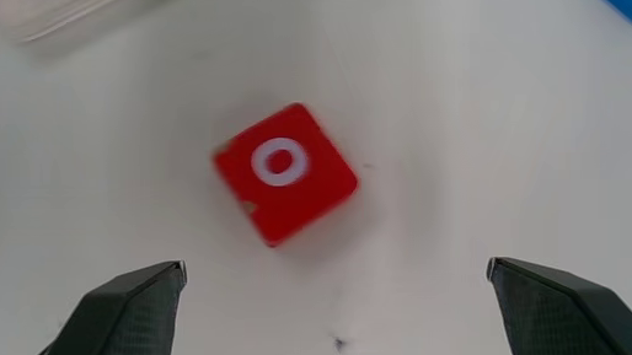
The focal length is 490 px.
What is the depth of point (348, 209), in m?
0.175
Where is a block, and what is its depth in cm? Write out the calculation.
Location: (285, 171)
Edge pixels: (254, 125), (317, 218)
Size in the image = √((317 − 254)² + (218 − 125)²) = 112 px
True size ≈ 3.7 cm
Depth = focal length × true size / size in the image = 490 × 3.7 / 112 = 16.2 cm
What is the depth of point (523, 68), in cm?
19.0
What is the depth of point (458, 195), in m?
0.180
